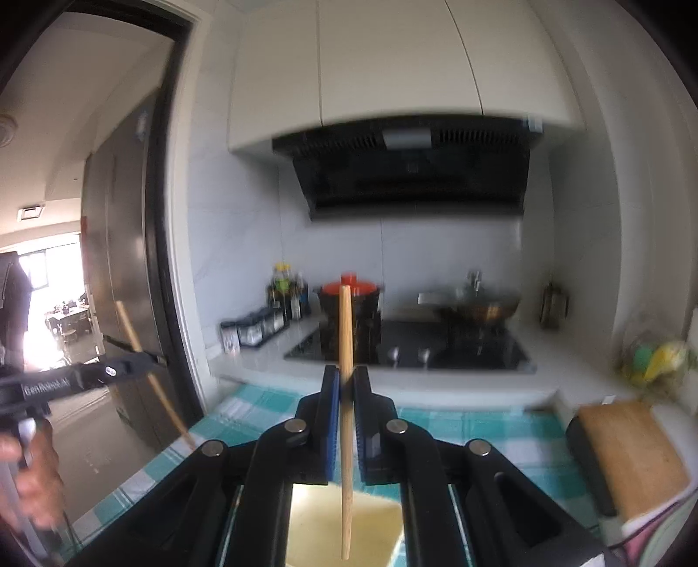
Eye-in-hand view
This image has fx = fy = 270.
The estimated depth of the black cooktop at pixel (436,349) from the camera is 793 millimetres.
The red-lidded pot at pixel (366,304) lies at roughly 877 millimetres from the camera.
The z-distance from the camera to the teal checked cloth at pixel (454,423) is 522 millimetres.
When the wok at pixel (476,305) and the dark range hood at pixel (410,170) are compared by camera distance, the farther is the dark range hood.
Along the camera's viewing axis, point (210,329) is 813 millimetres out.
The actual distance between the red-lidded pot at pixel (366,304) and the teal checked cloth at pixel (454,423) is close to 477 millimetres.
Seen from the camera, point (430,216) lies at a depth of 1026 millimetres.
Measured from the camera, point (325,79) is 657 millimetres away.
